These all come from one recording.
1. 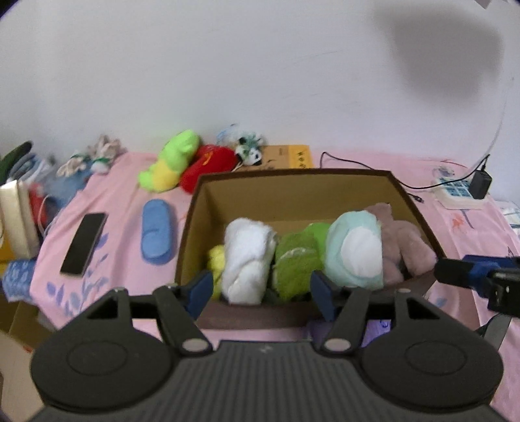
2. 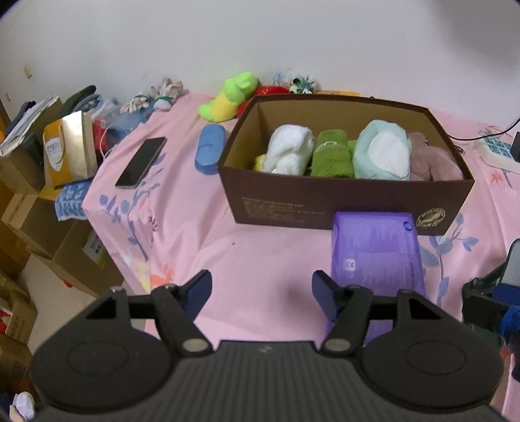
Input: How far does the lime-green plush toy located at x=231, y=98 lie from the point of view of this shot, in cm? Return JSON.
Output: {"result_cm": 53.1}
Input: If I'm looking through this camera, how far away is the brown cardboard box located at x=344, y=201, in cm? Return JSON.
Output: {"result_cm": 26.6}
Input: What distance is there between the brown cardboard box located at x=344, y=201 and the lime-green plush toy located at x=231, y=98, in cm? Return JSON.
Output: {"result_cm": 41.7}
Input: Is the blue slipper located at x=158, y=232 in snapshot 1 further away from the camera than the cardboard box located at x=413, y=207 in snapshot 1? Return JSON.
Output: {"result": true}
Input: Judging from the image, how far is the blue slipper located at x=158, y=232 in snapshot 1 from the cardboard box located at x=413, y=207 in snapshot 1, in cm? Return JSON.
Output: {"result_cm": 42.5}
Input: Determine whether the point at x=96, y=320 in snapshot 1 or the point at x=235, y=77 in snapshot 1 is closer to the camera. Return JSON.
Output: {"result": "point at x=96, y=320 in snapshot 1"}
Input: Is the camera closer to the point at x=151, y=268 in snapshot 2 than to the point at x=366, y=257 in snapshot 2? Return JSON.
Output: {"result": false}
